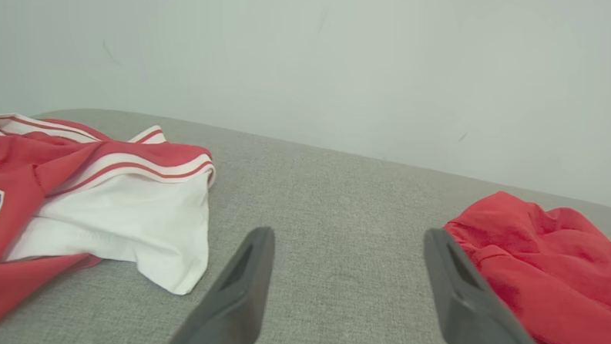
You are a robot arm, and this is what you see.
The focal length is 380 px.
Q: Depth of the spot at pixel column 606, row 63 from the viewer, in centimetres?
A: 57.0 cm
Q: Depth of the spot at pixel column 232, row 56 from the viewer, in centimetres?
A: 62.1 cm
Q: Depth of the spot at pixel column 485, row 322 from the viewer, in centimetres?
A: 6.7 cm
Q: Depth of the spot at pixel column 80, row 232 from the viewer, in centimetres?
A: 22.7 cm
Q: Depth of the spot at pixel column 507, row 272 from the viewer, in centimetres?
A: 21.9 cm
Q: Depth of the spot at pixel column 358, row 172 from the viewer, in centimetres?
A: 40.6 cm
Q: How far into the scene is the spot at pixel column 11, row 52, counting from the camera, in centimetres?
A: 65.0 cm
